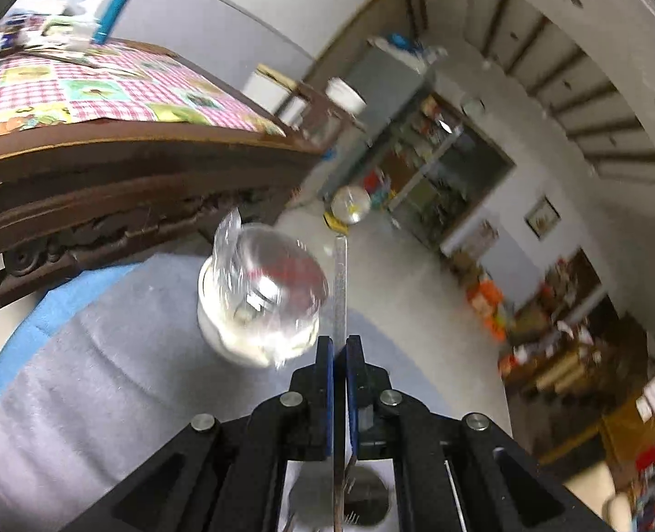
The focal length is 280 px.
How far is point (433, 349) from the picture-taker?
210.0cm

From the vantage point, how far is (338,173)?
254.9cm

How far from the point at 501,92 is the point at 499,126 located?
54.9 centimetres

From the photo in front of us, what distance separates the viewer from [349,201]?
2.390 meters

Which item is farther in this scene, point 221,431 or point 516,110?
point 516,110

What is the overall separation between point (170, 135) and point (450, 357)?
97.04 inches

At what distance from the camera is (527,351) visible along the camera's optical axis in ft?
8.097

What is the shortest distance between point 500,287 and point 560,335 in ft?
6.116

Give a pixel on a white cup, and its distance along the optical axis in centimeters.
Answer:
[225, 333], 29.2 centimeters

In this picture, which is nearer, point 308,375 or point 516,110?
point 308,375

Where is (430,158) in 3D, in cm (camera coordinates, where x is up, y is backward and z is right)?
(167.2, -393.7, 159.6)

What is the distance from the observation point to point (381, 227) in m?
3.537

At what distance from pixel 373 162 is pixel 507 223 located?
92.22 inches

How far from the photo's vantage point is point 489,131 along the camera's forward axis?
3.348 meters

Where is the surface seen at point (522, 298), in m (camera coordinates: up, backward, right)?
(-0.522, -3.868, 3.272)

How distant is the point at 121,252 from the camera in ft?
1.145

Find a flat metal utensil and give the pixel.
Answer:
(340, 287)

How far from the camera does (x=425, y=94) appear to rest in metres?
2.421

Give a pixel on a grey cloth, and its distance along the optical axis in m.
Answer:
[106,370], 0.230 m

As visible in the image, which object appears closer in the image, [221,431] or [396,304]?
[221,431]
